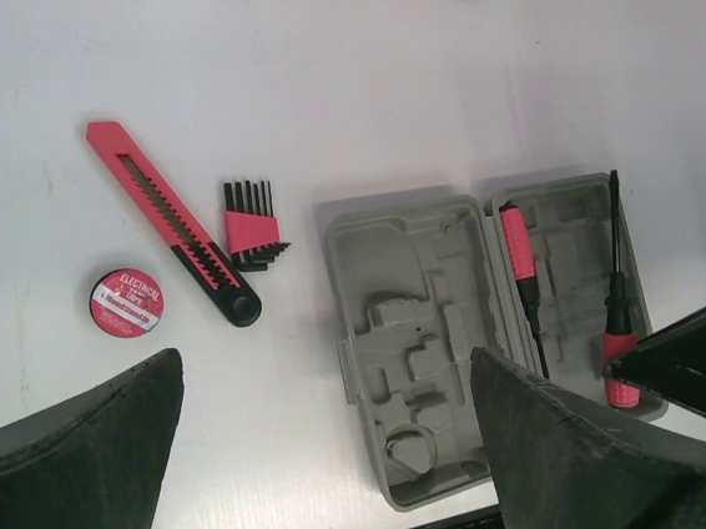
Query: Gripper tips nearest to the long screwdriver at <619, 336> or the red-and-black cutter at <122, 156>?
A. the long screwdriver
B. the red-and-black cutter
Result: B. the red-and-black cutter
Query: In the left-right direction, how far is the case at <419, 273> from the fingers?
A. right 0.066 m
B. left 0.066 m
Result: A. right 0.066 m
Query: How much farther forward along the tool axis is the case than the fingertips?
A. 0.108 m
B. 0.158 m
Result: B. 0.158 m
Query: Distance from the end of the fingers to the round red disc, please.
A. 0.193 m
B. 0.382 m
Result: A. 0.193 m
